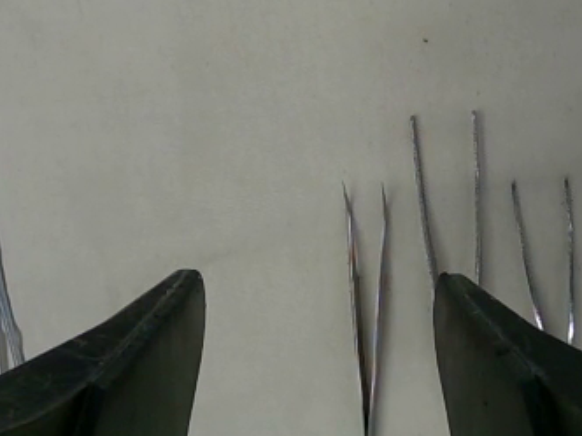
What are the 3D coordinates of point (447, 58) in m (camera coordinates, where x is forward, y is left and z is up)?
(0.217, -0.050, 0.051)

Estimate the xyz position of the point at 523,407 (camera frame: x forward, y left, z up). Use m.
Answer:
(0.081, -0.027, -0.022)

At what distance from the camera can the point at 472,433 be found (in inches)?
4.37

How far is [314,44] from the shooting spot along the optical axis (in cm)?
23.2

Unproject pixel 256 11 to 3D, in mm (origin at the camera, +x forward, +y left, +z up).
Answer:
(236, 12, 71)

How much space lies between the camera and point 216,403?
0.283m

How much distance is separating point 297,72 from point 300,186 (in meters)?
0.040

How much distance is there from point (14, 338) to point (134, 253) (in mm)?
81

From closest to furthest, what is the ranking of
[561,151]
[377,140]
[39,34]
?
1. [561,151]
2. [377,140]
3. [39,34]

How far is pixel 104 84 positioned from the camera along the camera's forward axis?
0.871 ft

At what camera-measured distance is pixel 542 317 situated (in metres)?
0.227

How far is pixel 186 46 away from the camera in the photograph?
24.9cm

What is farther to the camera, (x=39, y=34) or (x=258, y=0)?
(x=39, y=34)

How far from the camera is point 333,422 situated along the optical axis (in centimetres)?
26.5

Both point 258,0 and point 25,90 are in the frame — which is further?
point 25,90

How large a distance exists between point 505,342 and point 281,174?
0.513 feet

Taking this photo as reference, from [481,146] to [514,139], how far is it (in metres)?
0.011

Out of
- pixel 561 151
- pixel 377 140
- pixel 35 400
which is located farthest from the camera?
pixel 377 140

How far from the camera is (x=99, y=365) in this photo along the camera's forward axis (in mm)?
94

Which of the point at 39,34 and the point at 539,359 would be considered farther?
the point at 39,34

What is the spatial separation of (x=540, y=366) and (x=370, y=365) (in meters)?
0.168

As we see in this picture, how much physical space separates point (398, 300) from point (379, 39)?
0.296 ft

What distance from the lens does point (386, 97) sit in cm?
22.7
